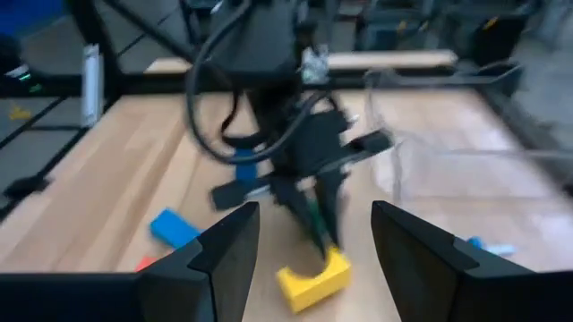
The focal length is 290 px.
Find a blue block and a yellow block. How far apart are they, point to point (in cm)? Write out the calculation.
Blue block: pixel (172, 229), depth ≈ 33.0 cm
Yellow block: pixel (305, 290), depth ≈ 25.9 cm
Offset in the image plane ≈ 15.2 cm
Depth offset = 33.0 - 25.9 = 7.1 cm
Total distance = √(offset in the image plane² + depth offset²) = √(15.2² + 7.1²) = 16.8 cm
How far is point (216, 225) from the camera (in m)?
0.08
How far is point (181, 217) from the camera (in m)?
0.34
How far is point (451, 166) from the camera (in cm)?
40.7
